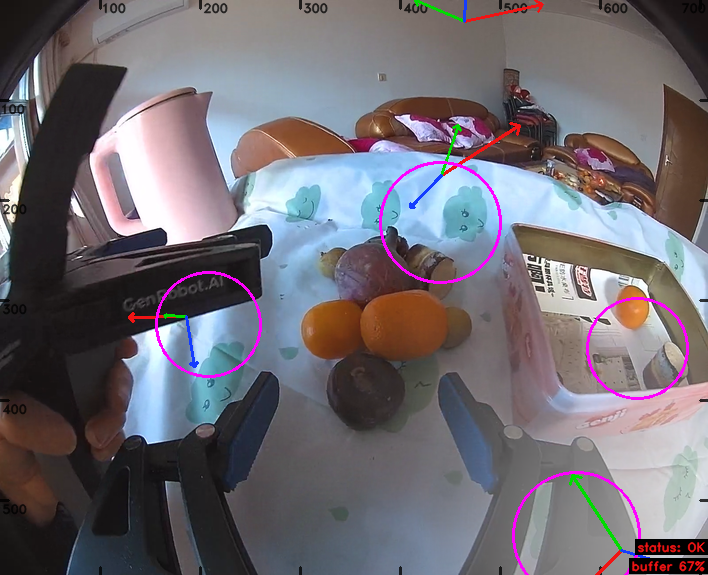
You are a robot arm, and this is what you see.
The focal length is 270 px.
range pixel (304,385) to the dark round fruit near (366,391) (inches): 2
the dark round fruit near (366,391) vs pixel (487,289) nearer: dark round fruit near (366,391)
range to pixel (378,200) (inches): 11
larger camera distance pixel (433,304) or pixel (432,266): pixel (432,266)
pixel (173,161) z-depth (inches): 9
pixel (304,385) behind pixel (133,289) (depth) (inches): 4
